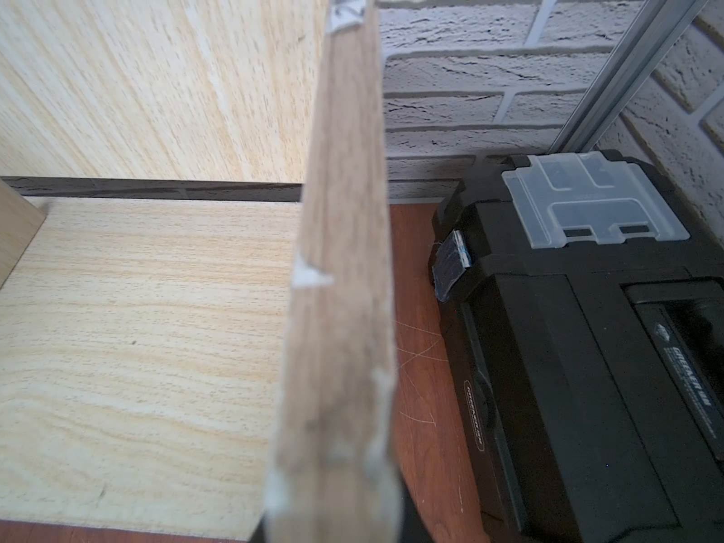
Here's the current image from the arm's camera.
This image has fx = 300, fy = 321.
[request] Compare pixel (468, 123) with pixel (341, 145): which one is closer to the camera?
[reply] Comparing how far pixel (468, 123) and pixel (341, 145) are from the camera, the nearer is pixel (341, 145).
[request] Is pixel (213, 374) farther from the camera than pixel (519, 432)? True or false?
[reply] false
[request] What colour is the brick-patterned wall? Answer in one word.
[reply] White
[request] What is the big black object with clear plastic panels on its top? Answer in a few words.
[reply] A black plastic toolbox
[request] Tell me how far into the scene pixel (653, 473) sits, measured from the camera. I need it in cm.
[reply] The photo places pixel (653, 473) at a depth of 18.9cm.
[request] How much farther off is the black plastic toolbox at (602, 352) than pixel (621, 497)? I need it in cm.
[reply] The distance from the camera to the black plastic toolbox at (602, 352) minus the distance to pixel (621, 497) comes out to 3.5cm.
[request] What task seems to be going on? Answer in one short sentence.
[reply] A strip of wood seems to be held up close to the camera, but the task itself isn't clear.
